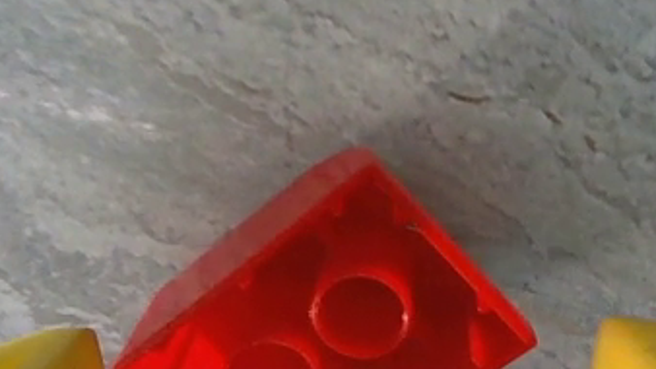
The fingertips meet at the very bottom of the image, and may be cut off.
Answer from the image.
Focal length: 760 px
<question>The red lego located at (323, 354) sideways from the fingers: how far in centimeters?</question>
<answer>left by 0.3 cm</answer>
